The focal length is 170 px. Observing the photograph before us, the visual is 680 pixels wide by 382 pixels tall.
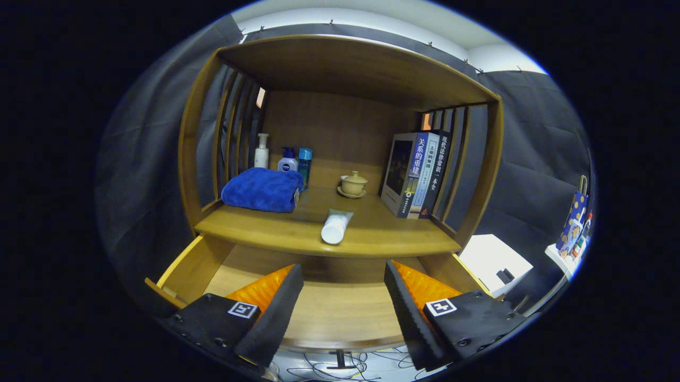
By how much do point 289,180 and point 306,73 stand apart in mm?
322

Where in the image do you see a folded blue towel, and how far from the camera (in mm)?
(263,189), 347 mm

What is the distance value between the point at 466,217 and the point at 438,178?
0.16 m

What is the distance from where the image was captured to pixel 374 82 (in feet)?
1.14

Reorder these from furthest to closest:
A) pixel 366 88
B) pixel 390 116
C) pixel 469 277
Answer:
pixel 390 116 > pixel 366 88 > pixel 469 277

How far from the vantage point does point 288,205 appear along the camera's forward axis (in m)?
0.36

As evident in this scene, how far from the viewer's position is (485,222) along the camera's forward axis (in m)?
1.05

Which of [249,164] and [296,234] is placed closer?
[296,234]

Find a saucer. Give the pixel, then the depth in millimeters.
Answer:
(352,194), 548 millimeters

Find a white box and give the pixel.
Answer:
(494,259)

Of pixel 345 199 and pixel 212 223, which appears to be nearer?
pixel 212 223

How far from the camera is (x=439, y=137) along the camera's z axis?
0.37 metres

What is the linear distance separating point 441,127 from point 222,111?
0.58 m

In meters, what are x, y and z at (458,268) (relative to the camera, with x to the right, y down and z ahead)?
(0.244, 0.173, 0.286)

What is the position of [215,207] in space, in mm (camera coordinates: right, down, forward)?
(-283, 23, 305)

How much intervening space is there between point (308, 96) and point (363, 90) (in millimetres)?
195

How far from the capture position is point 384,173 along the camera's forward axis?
2.148 feet

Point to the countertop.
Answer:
(382, 234)

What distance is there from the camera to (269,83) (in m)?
0.37

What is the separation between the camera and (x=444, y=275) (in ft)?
1.06

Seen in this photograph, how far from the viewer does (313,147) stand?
58.5 centimetres
